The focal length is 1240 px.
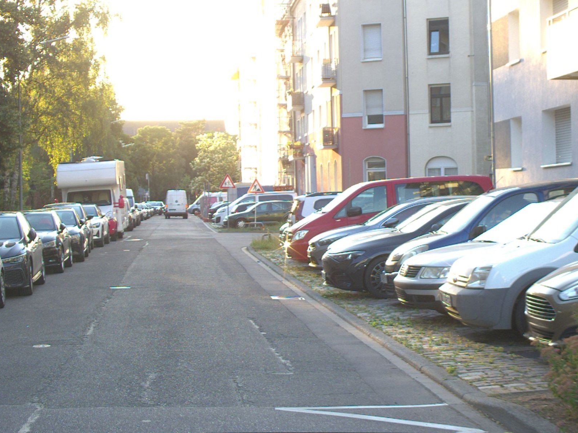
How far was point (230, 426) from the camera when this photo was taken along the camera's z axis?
886 centimetres

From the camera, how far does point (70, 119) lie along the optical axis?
60.2 metres

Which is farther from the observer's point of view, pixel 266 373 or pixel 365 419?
pixel 266 373

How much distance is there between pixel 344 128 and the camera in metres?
67.2

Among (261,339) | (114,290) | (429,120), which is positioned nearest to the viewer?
(261,339)

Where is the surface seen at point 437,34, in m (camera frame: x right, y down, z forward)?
(7.72, -9.38, 64.17)

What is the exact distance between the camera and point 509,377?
1075 centimetres

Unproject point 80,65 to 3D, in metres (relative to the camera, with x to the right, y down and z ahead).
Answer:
(-10.85, -7.85, 64.59)

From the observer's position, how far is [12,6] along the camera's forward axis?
53.8 m

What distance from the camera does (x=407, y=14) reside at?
64.7m

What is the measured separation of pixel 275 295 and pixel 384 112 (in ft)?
149

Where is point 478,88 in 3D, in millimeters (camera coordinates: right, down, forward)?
(9731, -6521, 63285)

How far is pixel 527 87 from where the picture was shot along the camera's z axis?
32288mm

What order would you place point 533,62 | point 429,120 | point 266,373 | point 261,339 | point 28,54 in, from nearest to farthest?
point 266,373
point 261,339
point 533,62
point 28,54
point 429,120

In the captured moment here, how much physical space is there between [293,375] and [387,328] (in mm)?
3825

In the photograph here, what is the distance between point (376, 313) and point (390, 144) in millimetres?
48760

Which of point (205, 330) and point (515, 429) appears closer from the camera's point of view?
point (515, 429)

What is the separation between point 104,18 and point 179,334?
159 feet

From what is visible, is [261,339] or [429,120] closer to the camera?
[261,339]

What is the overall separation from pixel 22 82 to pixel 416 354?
44537 millimetres

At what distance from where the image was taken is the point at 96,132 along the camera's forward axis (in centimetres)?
6260

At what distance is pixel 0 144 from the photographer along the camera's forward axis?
4461 centimetres

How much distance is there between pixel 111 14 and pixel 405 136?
16365mm
